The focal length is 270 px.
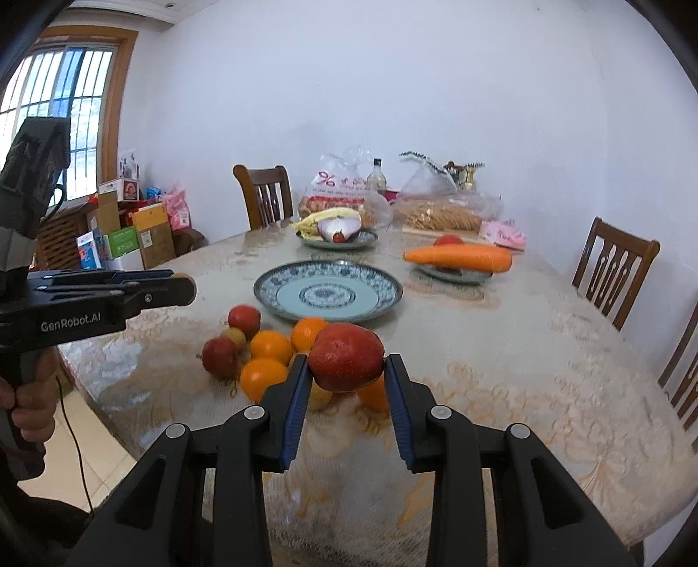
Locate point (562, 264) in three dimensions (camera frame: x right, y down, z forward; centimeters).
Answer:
(118.2, -16.1, 114.4)

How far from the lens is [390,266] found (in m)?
0.451

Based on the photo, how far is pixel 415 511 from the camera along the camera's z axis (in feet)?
0.337

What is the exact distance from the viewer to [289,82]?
3.684ft

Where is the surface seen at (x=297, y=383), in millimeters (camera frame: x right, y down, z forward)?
(-20, 34, 96)

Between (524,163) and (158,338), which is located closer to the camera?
(158,338)

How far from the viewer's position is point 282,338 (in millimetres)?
195

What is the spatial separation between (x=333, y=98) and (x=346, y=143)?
0.272 m

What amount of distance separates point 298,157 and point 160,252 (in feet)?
3.622

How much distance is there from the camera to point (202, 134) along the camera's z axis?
134.8cm

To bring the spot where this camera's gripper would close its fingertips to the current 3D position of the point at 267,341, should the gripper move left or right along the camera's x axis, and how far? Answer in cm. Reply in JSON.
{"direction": "left", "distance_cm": 6.2}

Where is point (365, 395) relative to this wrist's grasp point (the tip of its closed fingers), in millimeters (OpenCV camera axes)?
(9, 30, 34)

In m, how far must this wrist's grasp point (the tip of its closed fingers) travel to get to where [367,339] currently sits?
0.023

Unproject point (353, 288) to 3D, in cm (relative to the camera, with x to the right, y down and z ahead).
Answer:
(0.4, -0.6, 34.1)

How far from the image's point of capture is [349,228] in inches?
19.88

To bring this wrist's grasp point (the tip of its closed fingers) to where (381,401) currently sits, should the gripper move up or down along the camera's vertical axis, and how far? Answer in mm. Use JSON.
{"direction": "down", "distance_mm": 32}

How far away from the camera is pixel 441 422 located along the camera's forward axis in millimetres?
70

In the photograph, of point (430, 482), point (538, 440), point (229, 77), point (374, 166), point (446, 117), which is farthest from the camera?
point (229, 77)

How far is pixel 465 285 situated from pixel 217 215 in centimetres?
165.3

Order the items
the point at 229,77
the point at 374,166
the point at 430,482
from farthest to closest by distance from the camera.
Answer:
the point at 229,77 > the point at 374,166 > the point at 430,482

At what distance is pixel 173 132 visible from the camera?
1.372 meters

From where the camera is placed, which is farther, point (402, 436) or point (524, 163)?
point (524, 163)

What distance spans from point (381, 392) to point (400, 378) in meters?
0.071

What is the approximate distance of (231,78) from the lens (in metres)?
1.153

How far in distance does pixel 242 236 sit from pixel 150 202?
151.3 centimetres

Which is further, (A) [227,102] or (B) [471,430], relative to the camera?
(A) [227,102]

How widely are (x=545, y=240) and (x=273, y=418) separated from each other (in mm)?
1536
